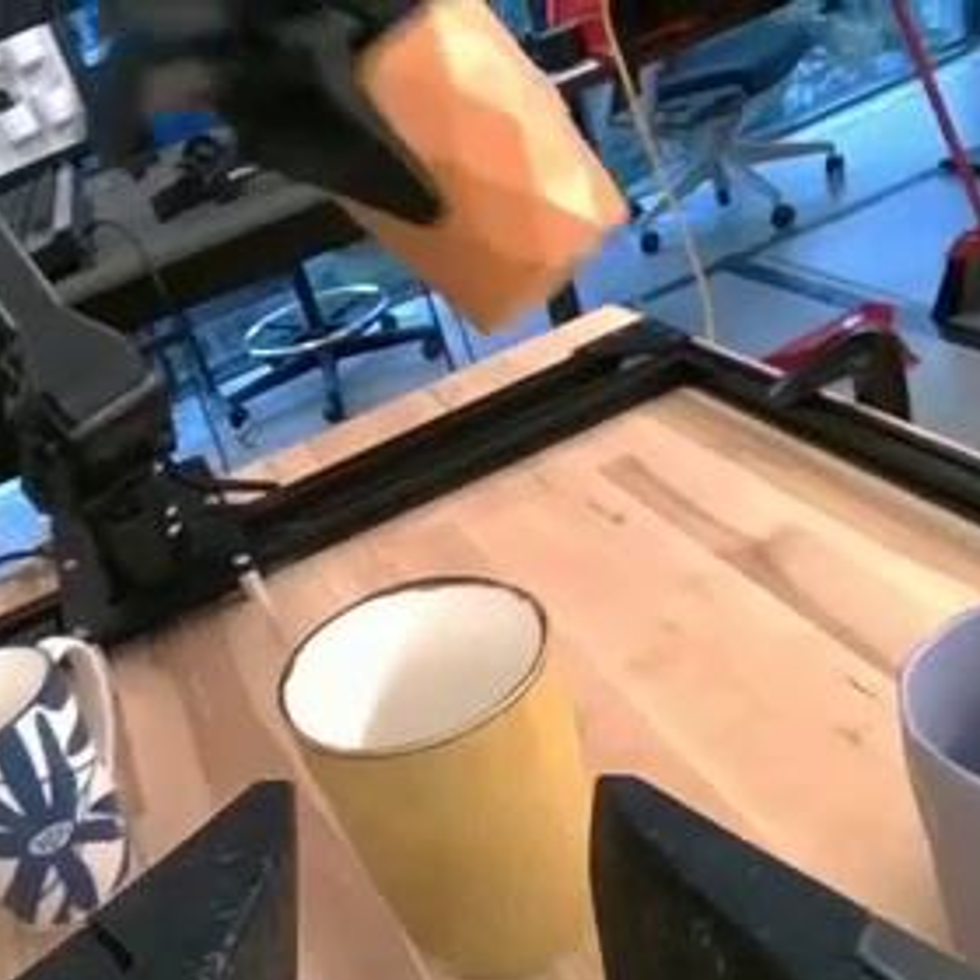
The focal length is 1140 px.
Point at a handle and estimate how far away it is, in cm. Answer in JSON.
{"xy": [78, 652], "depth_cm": 52.6}
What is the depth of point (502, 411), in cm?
76.9
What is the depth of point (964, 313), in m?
2.589
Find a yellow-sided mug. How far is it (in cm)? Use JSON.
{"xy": [418, 754], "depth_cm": 33.6}
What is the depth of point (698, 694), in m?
0.494
